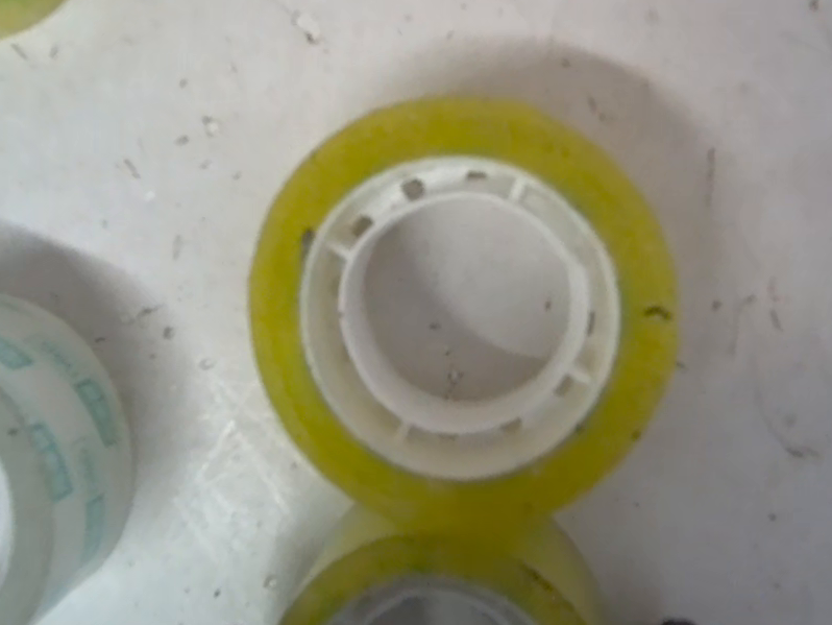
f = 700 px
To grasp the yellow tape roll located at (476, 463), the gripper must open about 5 centimeters.
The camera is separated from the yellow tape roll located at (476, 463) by 8 centimeters.
